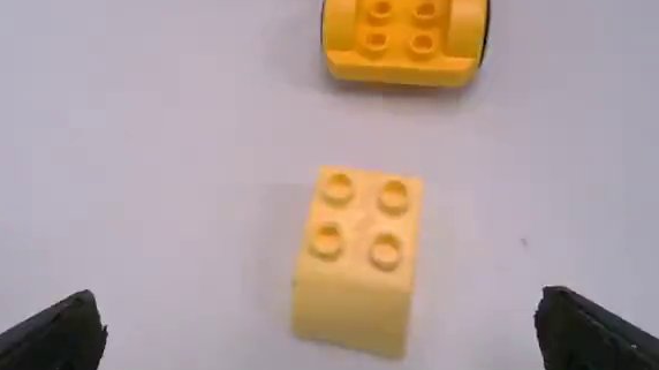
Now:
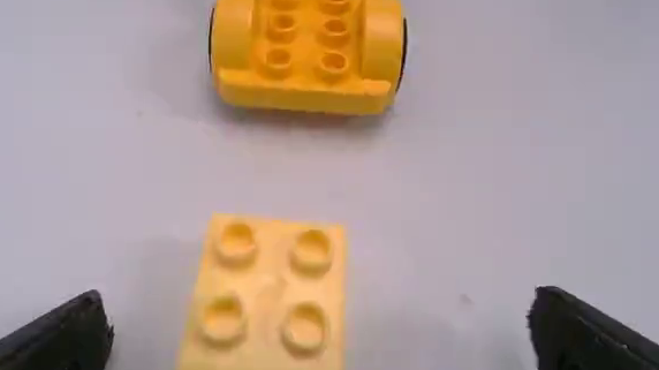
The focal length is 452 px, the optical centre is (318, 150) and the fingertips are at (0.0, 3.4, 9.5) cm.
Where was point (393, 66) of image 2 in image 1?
[475, 45]
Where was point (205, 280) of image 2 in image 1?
[315, 212]
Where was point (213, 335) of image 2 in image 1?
[321, 250]
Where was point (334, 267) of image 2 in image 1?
[412, 209]
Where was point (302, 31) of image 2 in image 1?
[397, 16]
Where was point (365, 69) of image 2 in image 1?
[450, 48]
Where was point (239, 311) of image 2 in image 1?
[339, 235]
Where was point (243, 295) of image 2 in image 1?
[342, 224]
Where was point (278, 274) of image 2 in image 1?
[368, 211]
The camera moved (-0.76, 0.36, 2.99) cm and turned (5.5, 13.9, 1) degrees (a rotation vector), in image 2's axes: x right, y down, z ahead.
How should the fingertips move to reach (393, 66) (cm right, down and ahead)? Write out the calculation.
Match in image 1: (475, 45)
Lens distortion: small
Corrected for the turn = (475, 45) rotated by (-5.5, -13.9, -1) degrees = (357, 93)
Parallax in x = 357 − 393 = -36 px
Pixels from centre = 357 − 318 = 39 px
Depth = (focal length × move right − pixels from centre × move ahead) ÷ parallax = (452 × (-0.76) − 39 × 2.99) ÷ (-36) = (-343.52 − 116.61) ÷ (-36) = -460.13 ÷ (-36) = 12.8 cm
Right of the camera = (x − centre x) × depth ÷ focal length = (393 − 318) × 12.8 ÷ 452 = 2.1 cm
Down from the camera = (y − centre y) × depth ÷ focal length = (66 − 150) × 12.8 ÷ 452 = -2.4 cm
From the fingertips = (right, down, depth) − fingertips = (2.1, -2.4, 12.8) − (0.0, 3.4, 9.5) = (2.1, -5.8, 3.3) cm
Between the fingers? no
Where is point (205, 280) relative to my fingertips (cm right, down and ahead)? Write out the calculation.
Match in image 1: (315, 212)
Lens distortion: small
Corrected for the turn = (315, 212) rotated by (-5.5, -13.9, -1) degrees = (203, 261)
Parallax in y = 261 − 280 = -19 px
Pixels from centre = 261 − 150 = 111 px
Depth = (focal length × move down − pixels from centre × move ahead) ÷ parallax = (452 × 0.36 − 111 × 2.99) ÷ (-19) = (162.72 − 331.89) ÷ (-19) = -169.17 ÷ (-19) = 8.9 cm
Right of the camera = (x − centre x) × depth ÷ focal length = (205 − 318) × 8.9 ÷ 452 = -2.2 cm
Down from the camera = (y − centre y) × depth ÷ focal length = (280 − 150) × 8.9 ÷ 452 = 2.6 cm
From the fingertips = (right, down, depth) − fingertips = (-2.2, 2.6, 8.9) − (0.0, 3.4, 9.5) = (-2.2, -0.8, -0.6) cm
Between the fingers? maybe
